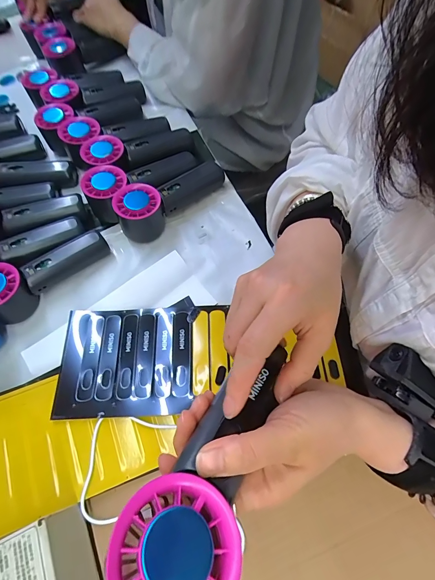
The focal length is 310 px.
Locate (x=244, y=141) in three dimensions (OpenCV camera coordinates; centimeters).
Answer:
(5.7, -31.0, 64.4)

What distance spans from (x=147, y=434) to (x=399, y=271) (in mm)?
267

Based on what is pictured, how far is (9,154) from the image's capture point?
46.5 cm

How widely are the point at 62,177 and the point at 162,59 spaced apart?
0.250 meters

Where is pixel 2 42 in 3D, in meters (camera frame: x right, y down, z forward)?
(-0.492, -0.566, 0.707)

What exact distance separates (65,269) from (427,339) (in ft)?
1.245

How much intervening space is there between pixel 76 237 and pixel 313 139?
0.991 feet

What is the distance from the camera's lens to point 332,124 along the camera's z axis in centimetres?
31.4

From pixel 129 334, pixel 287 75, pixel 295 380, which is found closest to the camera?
pixel 295 380

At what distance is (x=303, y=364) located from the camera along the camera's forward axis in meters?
0.201

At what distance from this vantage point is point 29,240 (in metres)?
0.387

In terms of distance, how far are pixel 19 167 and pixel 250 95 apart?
39.7cm

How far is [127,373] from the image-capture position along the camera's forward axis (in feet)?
1.042

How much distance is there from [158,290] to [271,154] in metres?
0.474

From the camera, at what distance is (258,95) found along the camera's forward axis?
1.846 feet

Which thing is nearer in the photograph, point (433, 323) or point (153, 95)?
point (433, 323)

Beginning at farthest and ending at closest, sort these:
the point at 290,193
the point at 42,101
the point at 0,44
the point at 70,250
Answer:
the point at 0,44, the point at 42,101, the point at 70,250, the point at 290,193

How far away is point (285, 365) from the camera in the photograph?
0.205 meters

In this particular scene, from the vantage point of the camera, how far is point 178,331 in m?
0.337

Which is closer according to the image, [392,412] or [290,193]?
[392,412]

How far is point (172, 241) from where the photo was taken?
0.403m

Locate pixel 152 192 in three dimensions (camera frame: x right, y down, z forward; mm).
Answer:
(-80, -120, 381)

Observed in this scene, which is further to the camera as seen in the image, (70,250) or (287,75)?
(287,75)
